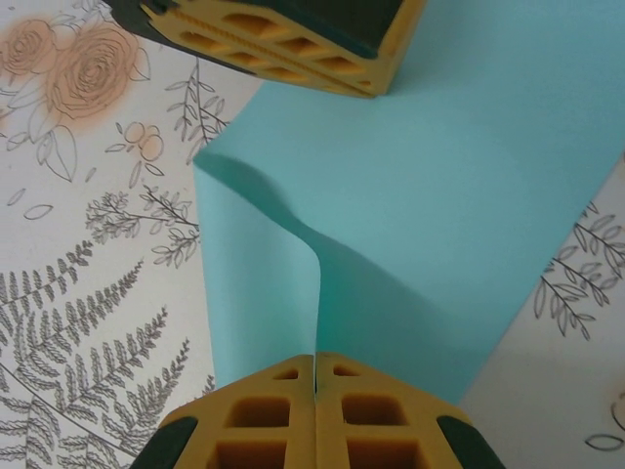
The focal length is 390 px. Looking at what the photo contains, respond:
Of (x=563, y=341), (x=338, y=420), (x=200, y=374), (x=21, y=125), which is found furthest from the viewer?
(x=21, y=125)

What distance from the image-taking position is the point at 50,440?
0.382 feet

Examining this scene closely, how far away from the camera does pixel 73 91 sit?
0.148 m

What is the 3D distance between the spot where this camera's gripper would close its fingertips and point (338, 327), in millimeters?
13

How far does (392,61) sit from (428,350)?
0.067 meters

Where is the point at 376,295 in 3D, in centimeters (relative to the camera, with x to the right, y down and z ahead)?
(1.6, 1.6, 10.0)

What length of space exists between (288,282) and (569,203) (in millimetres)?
74

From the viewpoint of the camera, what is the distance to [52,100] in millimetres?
150

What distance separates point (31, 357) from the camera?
4.93 inches

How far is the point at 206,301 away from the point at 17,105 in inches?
4.80

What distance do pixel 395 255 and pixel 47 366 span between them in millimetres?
116

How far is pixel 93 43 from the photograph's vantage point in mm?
152

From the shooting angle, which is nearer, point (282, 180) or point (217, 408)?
point (217, 408)

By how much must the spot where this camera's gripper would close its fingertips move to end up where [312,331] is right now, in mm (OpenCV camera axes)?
(-1, -8, 9)

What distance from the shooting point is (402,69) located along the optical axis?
0.362 ft

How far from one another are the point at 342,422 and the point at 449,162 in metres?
0.070

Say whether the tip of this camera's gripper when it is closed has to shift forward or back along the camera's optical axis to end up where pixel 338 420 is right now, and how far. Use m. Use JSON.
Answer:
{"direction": "back", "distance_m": 0.030}

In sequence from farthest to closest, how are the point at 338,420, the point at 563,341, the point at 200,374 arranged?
1. the point at 200,374
2. the point at 563,341
3. the point at 338,420

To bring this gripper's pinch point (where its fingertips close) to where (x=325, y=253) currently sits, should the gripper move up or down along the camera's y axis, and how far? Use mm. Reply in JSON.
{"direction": "up", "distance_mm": 29}

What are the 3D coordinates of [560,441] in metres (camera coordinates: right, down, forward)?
(0.054, 0.046, 0.084)

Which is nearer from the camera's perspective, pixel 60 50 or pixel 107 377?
pixel 107 377

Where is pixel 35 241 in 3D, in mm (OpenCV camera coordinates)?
(-99, 3, 136)

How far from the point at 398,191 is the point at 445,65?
0.039 meters

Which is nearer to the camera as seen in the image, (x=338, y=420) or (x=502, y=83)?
(x=338, y=420)

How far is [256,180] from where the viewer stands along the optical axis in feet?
0.381

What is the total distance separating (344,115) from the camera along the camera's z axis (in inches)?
4.42

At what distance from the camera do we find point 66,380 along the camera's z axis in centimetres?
12.0
